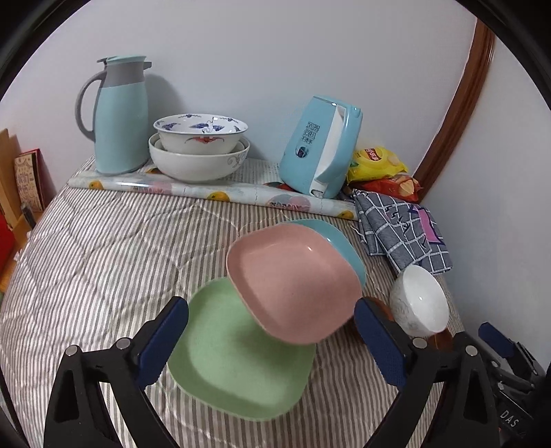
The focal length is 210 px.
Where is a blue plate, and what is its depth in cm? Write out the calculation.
Pixel: (341, 241)
Edge pixels: (304, 218), (366, 272)
Apparent size = sqrt((366 - 304)**2 + (272 - 218)**2) = 82 px
Actual size ~ 13.1 cm
Depth = focal length * actual size / apparent size = 210 * 13.1 / 82 = 33.5 cm
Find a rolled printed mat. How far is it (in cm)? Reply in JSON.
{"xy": [207, 190], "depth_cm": 33.7}
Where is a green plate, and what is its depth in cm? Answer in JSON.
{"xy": [238, 355], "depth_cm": 20.0}
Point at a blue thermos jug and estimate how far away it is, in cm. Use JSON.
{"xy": [117, 117], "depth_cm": 25.5}
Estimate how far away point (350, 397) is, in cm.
19.1
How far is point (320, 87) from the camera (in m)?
0.389
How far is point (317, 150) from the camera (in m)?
0.359
